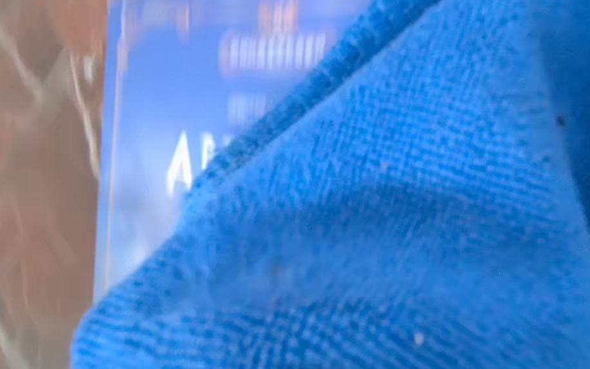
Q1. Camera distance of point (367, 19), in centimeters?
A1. 8.9 cm.

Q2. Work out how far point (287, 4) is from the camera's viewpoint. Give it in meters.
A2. 0.122 m.

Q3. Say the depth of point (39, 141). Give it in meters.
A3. 0.217 m.

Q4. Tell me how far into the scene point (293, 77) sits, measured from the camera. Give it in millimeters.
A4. 117 mm.

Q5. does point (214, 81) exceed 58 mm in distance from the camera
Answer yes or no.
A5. Yes.

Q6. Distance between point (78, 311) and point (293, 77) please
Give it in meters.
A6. 0.138 m.

